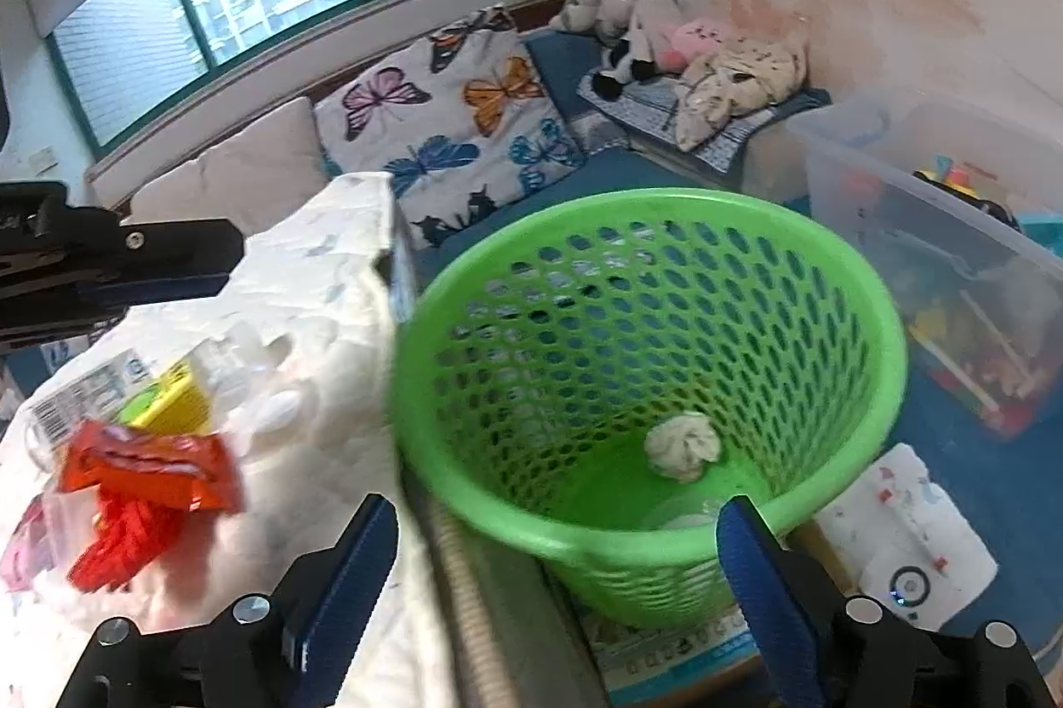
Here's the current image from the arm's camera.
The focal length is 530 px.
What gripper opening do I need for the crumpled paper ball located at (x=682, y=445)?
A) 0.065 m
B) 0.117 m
A
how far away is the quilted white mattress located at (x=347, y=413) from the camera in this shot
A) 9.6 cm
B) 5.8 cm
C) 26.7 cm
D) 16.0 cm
C
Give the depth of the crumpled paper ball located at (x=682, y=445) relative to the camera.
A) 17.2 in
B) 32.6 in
A
